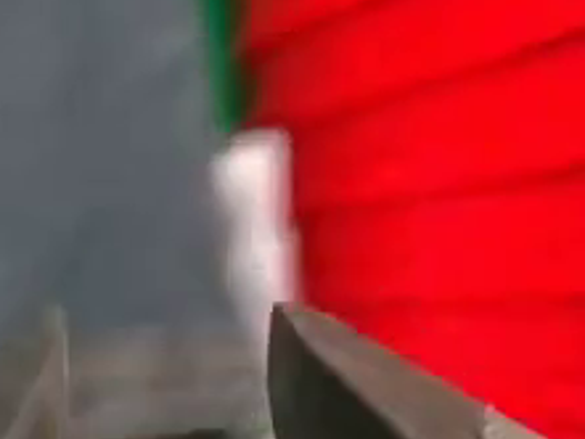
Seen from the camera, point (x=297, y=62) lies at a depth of 0.315 metres.
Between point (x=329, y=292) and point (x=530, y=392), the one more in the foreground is point (x=530, y=392).
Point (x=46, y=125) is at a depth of 0.223 metres.
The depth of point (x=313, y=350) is 0.095 metres.
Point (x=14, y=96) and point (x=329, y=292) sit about 0.136 metres from each other.
